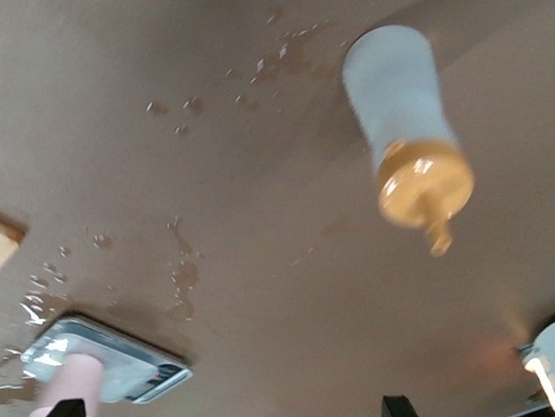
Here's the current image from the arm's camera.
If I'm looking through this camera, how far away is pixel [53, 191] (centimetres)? 50.4
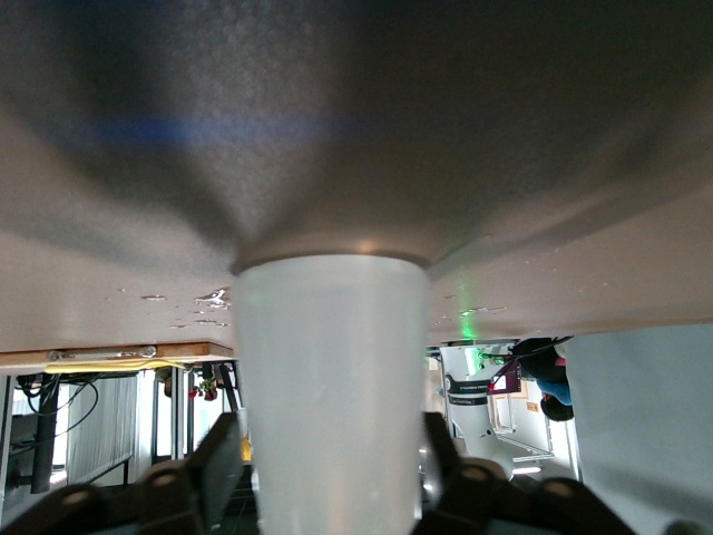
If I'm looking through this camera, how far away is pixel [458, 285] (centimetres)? 20.4
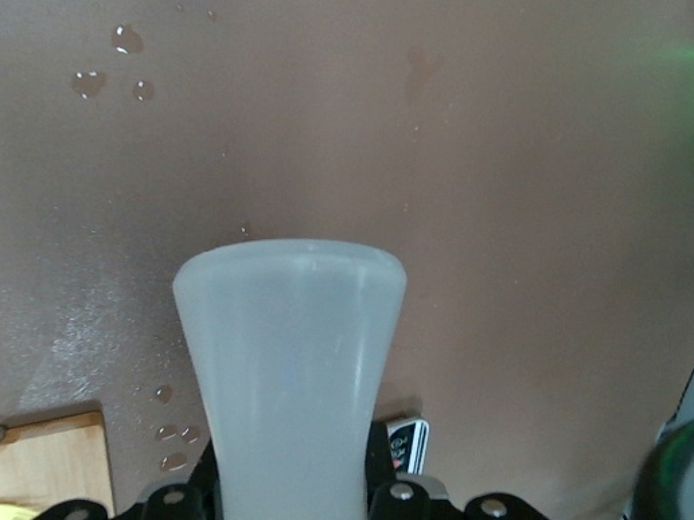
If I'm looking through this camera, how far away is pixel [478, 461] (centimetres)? 65.2
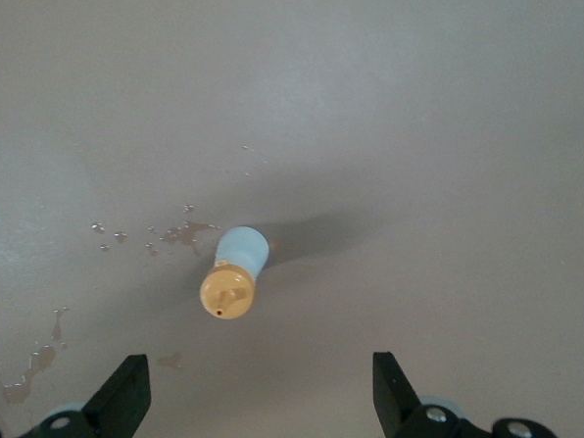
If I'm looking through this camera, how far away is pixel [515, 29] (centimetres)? 48.3
